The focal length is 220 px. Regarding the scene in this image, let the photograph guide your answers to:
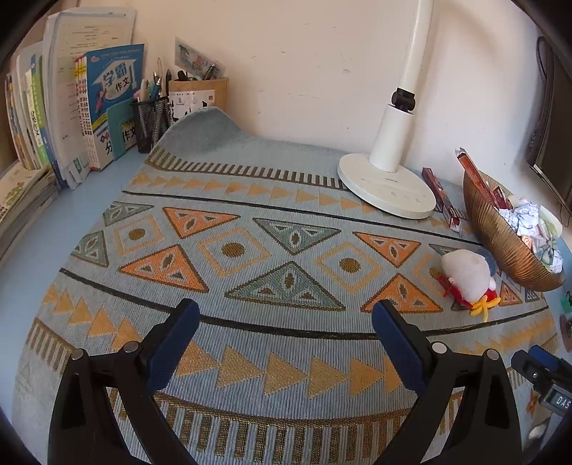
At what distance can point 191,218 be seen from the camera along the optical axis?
0.200 m

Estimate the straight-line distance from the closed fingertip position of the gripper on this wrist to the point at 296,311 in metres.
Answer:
0.023

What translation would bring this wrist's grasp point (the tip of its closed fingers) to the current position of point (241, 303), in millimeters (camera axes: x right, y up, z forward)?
(-29, -10, 14)

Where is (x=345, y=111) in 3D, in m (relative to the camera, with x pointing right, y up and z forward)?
(0.103, 0.213, 0.311)

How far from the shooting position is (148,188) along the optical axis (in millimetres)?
231

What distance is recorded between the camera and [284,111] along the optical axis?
32.4 centimetres

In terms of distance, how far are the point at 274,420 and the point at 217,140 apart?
0.342 m

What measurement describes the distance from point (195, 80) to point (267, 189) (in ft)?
0.710

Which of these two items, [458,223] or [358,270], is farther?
[458,223]

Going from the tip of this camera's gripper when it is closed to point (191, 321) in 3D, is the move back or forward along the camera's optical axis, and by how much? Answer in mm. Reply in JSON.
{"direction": "back", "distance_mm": 36}

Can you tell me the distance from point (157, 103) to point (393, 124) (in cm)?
35.7

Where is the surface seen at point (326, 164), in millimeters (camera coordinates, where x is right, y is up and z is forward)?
(64, 112, 313)

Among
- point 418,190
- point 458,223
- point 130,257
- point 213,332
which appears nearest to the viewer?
point 213,332

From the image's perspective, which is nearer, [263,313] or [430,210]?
[263,313]

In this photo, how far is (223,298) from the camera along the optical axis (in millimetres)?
146

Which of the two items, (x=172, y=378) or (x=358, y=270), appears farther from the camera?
(x=358, y=270)

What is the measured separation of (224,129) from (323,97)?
16.7 cm

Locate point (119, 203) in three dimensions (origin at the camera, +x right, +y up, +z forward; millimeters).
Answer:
(-192, 42, 204)

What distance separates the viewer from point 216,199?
0.225 metres

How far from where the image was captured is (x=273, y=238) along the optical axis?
193 millimetres

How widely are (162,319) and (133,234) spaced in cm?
9.8

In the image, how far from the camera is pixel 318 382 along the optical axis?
11.1 cm

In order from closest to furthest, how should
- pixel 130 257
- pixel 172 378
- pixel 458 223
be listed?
pixel 172 378, pixel 130 257, pixel 458 223

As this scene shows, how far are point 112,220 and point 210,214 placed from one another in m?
0.115

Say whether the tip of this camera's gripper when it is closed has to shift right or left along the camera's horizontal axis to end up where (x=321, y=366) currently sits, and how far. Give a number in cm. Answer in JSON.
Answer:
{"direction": "right", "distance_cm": 2.4}

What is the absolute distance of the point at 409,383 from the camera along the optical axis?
0.198ft

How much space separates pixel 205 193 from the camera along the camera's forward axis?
0.231 meters
